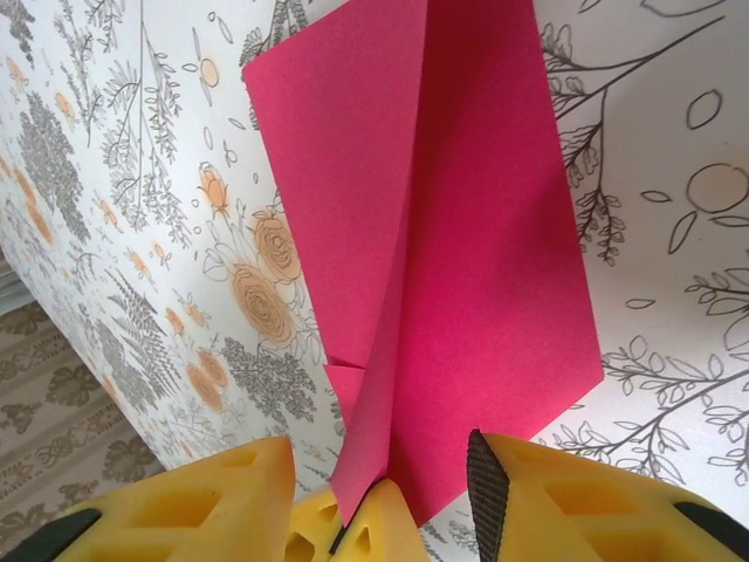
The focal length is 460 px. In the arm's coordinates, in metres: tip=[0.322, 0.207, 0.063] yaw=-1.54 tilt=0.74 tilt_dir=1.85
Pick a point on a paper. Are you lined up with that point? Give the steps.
Paper: at (492, 258)
Where the gripper would land if it went straight down: (479, 356)
Error right in the picture ≈ -0.002 m
Error up in the picture ≈ 0.026 m
Picture right, in the arm's axes = (cos(yaw), sin(yaw)) = (cos(-1.54), sin(-1.54)) = (0.031, -1.000)
Picture up, in the arm's axes = (-sin(yaw), cos(yaw)) = (1.000, 0.031)
Move = error right × picture right + error up × picture up = -0.002 × (0.031, -1.000) + 0.026 × (1.000, 0.031) = (0.026, 0.003) m
New position = tip + move = (0.322, 0.207) + (0.026, 0.003) = (0.348, 0.210) m
Length of the move = √(0.026² + 0.003²) = 0.026 m
Lined up (within 0.02 m)? 0.026 ≥ 0.02, so no
